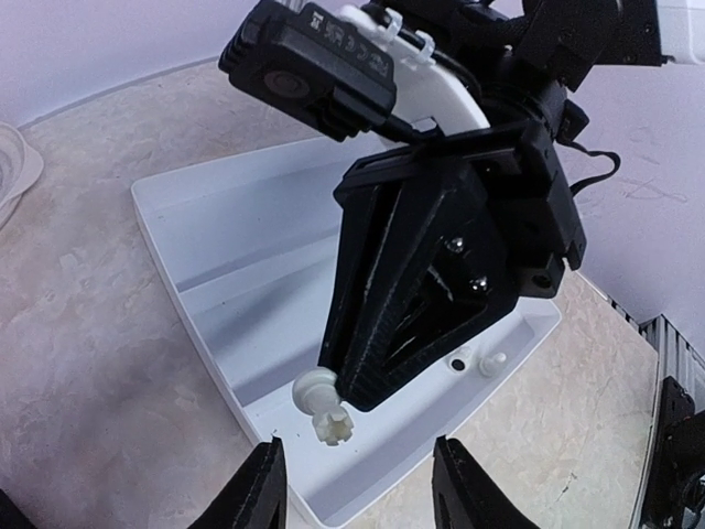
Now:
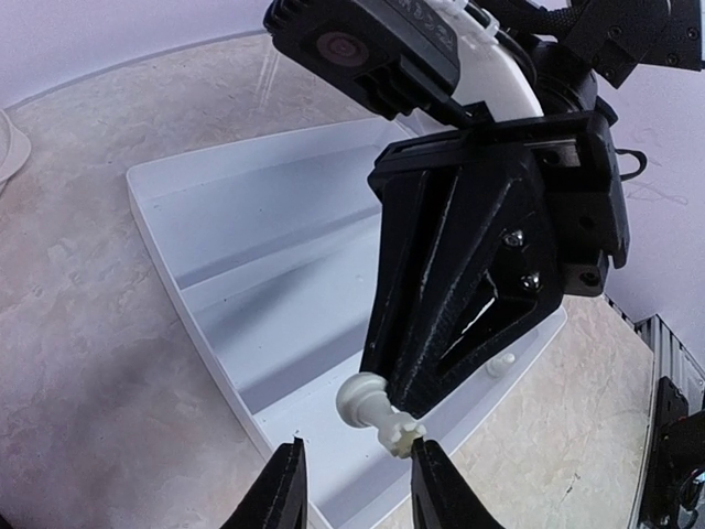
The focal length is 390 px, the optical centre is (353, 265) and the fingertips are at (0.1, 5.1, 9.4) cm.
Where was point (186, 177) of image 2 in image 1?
[188, 190]
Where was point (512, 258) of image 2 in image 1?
[457, 263]
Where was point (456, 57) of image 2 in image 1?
[391, 82]
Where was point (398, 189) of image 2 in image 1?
[356, 202]
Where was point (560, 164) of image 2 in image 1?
[502, 173]
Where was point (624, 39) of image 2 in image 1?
[574, 42]
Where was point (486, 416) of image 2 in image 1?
[471, 414]
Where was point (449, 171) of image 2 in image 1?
[396, 185]
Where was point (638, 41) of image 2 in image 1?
[590, 43]
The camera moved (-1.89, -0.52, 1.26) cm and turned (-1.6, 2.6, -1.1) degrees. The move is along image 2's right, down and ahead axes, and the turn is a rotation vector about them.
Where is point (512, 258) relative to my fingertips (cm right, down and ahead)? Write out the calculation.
In image 1: (457, 263)
Lens distortion: too large to triangulate
Depth by eye ≈ 12.1 cm
Right of the camera ≈ 5.2 cm
Down from the camera ≈ -0.2 cm
From the fingertips = (right, down, depth) - fingertips = (5.2, -0.2, 12.1) - (0.1, 5.1, 9.4) = (5.1, -5.3, 2.7) cm
Between the fingers? no
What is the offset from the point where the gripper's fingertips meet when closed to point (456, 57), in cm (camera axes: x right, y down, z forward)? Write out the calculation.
In image 1: (391, 82)
Lens distortion: too large to triangulate
Depth by eye ≈ 10.0 cm
Right of the camera ≈ 3.0 cm
Down from the camera ≈ -6.1 cm
From the fingertips = (right, down, depth) - fingertips = (3.0, -6.1, 10.0) - (0.1, 5.1, 9.4) = (2.9, -11.2, 0.6) cm
Between the fingers? no
